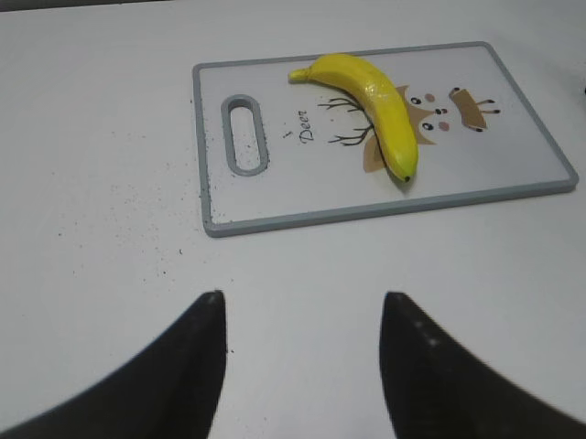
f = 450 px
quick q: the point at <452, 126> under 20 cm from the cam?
no
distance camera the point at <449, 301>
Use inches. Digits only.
14.5
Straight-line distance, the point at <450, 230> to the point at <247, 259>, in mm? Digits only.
184
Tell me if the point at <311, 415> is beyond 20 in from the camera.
no
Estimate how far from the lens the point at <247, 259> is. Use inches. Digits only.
15.4
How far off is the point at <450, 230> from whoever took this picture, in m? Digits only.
0.407
